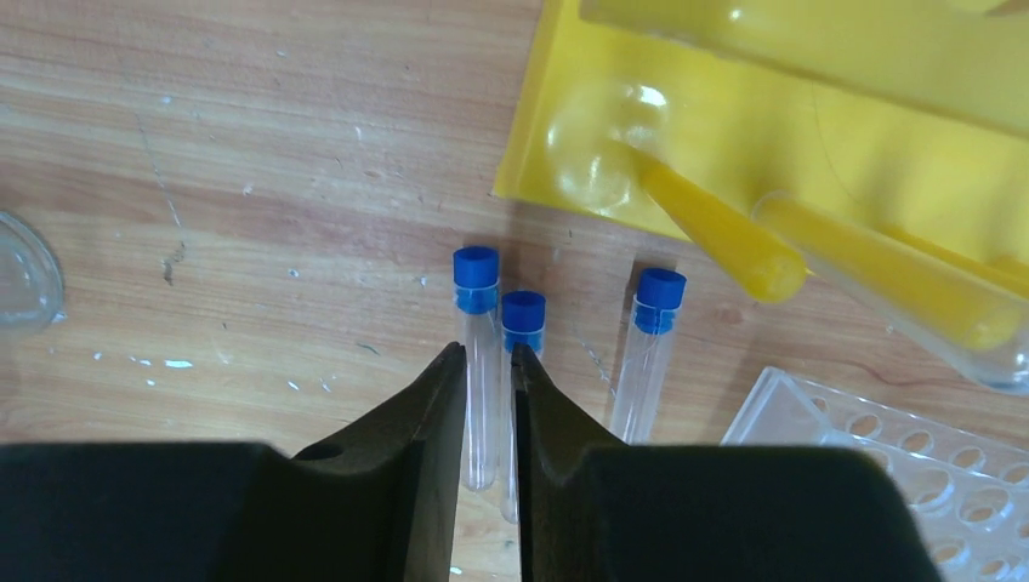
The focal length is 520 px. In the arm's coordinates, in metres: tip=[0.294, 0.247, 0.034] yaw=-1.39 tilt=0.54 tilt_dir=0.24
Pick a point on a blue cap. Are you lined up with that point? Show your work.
Blue cap: at (663, 284)
Going straight down, the gripper lands at: (491, 342)
Gap right in the image: about 0.048 m
Gap up in the image: about 0.021 m
Image right, in the arm's axes = (cos(yaw), sin(yaw)) = (cos(-1.39), sin(-1.39)) = (0.180, -0.984)
Image up, in the arm's axes = (-sin(yaw), cos(yaw)) = (0.984, 0.180)
Move = gap right * image right + gap up * image up = 0.048 * (0.180, -0.984) + 0.021 * (0.984, 0.180) = (0.029, -0.043) m
Goal = tip + move = (0.294, 0.247) + (0.029, -0.043) = (0.323, 0.204) m
Distance to move = sqrt(0.029^2 + (-0.043)^2) = 0.052 m
Lined up (within 0.02 m)? 0.052 >= 0.02, so no
